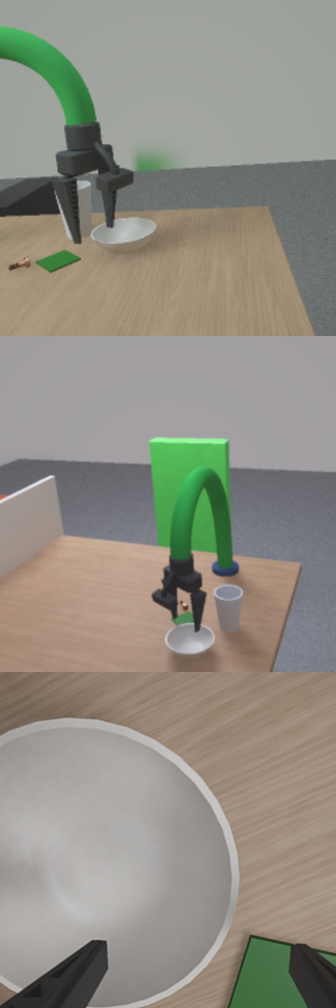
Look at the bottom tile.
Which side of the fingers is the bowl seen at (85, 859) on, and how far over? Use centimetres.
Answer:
About 6.0 centimetres left.
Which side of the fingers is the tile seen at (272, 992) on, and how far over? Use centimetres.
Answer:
About 4.4 centimetres right.
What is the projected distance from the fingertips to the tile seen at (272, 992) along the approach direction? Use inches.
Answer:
1.4 inches.
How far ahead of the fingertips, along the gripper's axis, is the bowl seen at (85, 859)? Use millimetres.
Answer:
Looks like 33 millimetres.
